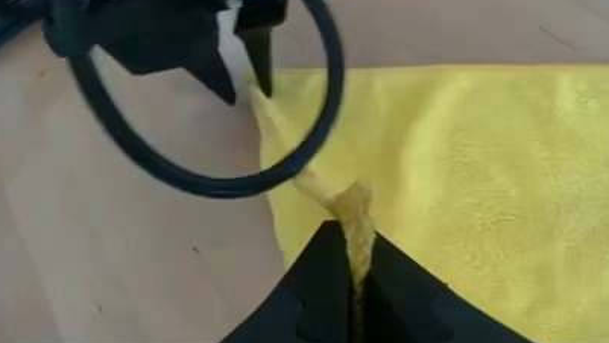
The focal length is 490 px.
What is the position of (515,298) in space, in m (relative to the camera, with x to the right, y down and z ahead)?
(0.106, 0.063, 0.247)

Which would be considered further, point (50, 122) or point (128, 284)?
point (50, 122)

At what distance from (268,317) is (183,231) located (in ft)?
0.867

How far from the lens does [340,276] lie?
0.254 feet

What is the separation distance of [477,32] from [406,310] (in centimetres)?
29.9

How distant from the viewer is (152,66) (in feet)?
0.780

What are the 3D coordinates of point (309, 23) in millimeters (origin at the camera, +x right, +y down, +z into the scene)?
(4, -111, 368)

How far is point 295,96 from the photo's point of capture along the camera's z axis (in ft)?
1.096

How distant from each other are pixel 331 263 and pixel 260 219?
0.743ft

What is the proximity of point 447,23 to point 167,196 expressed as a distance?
22.4 cm

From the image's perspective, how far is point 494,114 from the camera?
29.3 centimetres

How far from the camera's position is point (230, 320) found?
282 mm

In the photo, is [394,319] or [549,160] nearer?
[394,319]

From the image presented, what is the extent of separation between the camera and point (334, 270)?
0.079 meters

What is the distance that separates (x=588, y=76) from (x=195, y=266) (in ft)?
0.852

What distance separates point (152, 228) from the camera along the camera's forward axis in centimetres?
32.4

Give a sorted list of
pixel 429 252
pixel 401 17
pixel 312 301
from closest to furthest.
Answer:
1. pixel 312 301
2. pixel 429 252
3. pixel 401 17

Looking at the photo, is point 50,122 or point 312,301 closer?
point 312,301

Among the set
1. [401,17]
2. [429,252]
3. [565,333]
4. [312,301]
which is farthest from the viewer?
[401,17]

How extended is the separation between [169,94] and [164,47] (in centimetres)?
15.1

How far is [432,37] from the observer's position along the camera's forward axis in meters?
0.334

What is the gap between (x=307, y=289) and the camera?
7.2 cm

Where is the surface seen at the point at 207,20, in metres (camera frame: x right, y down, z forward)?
(-0.043, -0.068, 0.219)
